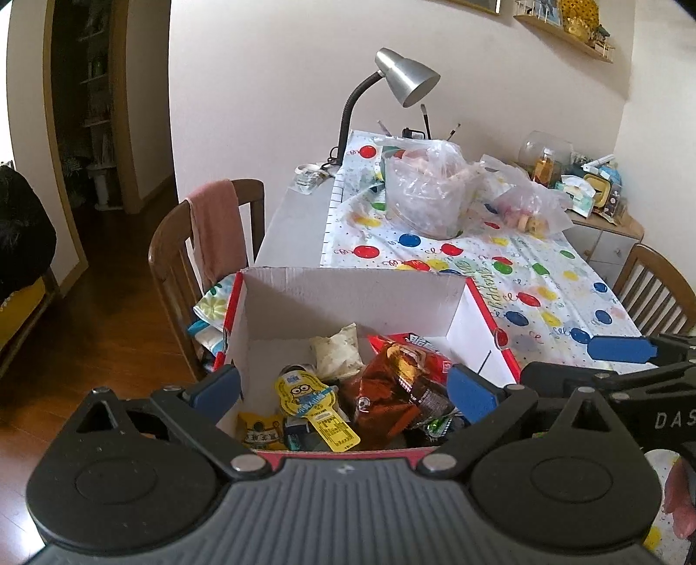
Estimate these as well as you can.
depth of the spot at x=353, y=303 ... 39.7cm.
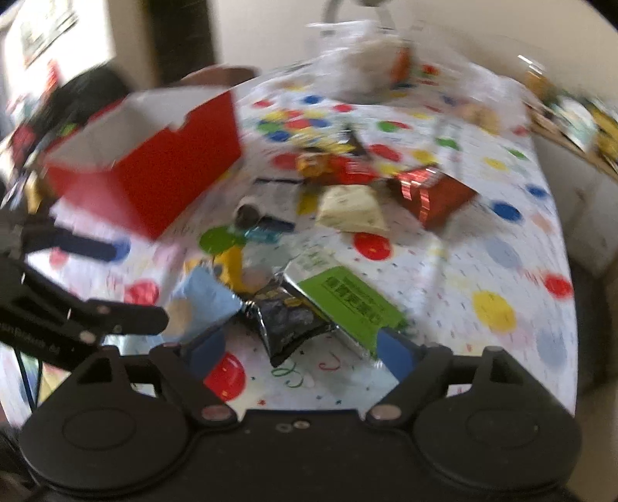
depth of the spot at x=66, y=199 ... 35.2cm.
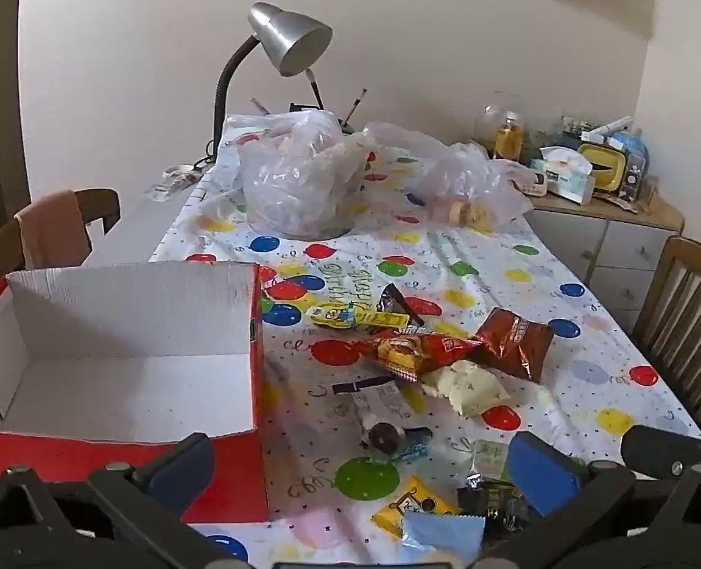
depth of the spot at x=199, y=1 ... 93.9cm.
